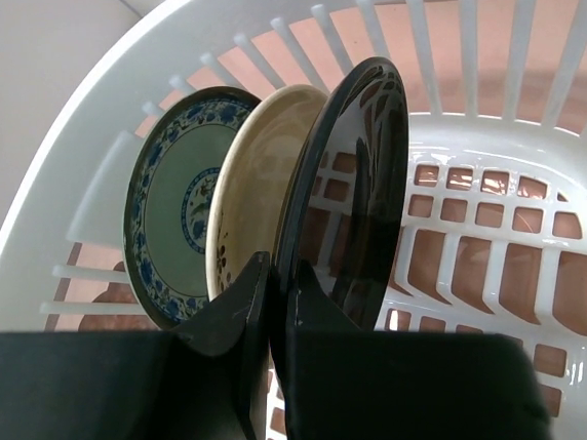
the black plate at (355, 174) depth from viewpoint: 7.3 in
